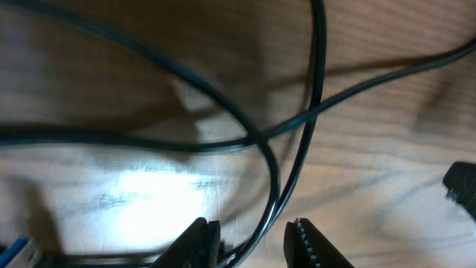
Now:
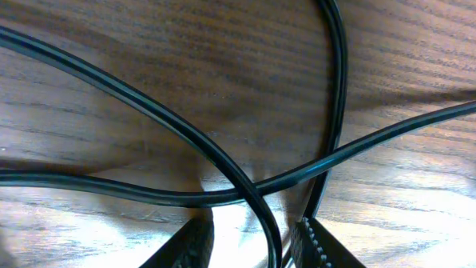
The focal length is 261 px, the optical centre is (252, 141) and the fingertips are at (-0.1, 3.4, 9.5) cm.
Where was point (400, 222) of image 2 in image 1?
[358, 162]
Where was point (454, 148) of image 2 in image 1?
[397, 103]
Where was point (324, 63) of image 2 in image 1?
[308, 38]
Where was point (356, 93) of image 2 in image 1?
[330, 61]
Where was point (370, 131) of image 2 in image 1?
[339, 91]
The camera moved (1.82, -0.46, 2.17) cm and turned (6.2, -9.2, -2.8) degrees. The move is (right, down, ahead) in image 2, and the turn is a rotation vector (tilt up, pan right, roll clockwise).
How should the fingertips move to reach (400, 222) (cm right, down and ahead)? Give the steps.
Match in image 1: (358, 162)
Lens distortion: small
Corrected for the turn = (358, 162) rotated by (-6.2, 9.2, 2.8) degrees = (411, 201)
Parallax in y = 201 - 222 = -21 px
Pixels from centre = 201 - 141 = 60 px
Depth = (focal length × move down - pixels from centre × move ahead) / parallax = (261 × (-0.46) - 60 × 2.17) / (-21) = (-120.06 - 130.2) / (-21) = -250.26 / (-21) = 11.9 cm
Right of the camera = (x - centre x) × depth / focal length = (400 - 252) × 11.9 / 261 = 6.7 cm
Down from the camera = (y - centre y) × depth / focal length = (222 - 141) × 11.9 / 261 = 3.7 cm
Offset = (right, down, depth) - fingertips = (6.7, 3.7, 11.9) - (-0.1, 3.4, 9.5) = (6.8, 0.3, 2.4) cm
Is that point where the fingertips would close? no
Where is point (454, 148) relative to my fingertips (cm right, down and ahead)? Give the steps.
Match in image 1: (397, 103)
Lens distortion: small
Corrected for the turn = (397, 103) rotated by (-6.2, 9.2, 2.8) degrees = (457, 138)
Parallax in y = 138 - 148 = -10 px
Pixels from centre = 138 - 141 = -3 px
Depth = (focal length × move down - pixels from centre × move ahead) / parallax = (261 × (-0.46) - (-3) × 2.17) / (-10) = (-120.06 - (-6.51)) / (-10) = -113.55 / (-10) = 11.4 cm
Right of the camera ≈ 9.0 cm
Down from the camera ≈ 0.3 cm
Offset = (right, down, depth) - fingertips = (9.0, 0.3, 11.4) - (-0.1, 3.4, 9.5) = (9.1, -3.1, 1.9) cm
Is that point where the fingertips would close? no
